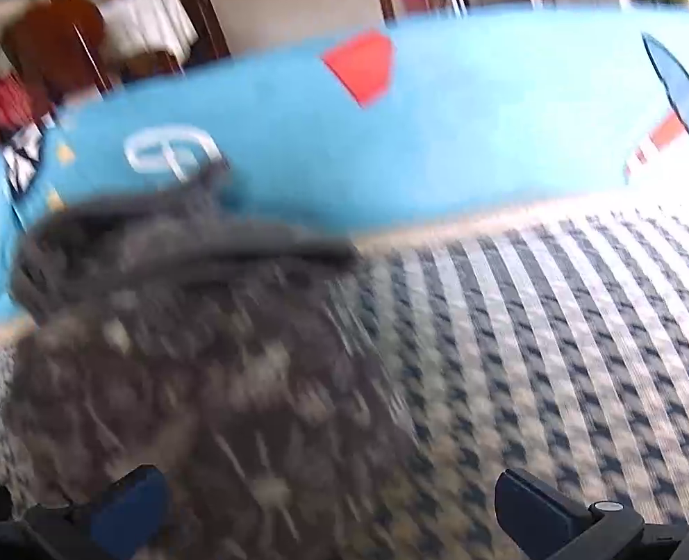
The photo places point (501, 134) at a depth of 411mm.
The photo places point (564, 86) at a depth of 397mm.
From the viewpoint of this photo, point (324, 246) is 270mm away.
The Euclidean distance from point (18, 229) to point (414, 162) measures 374mm.
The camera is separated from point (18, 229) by 431mm.
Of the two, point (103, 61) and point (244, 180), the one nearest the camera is point (244, 180).
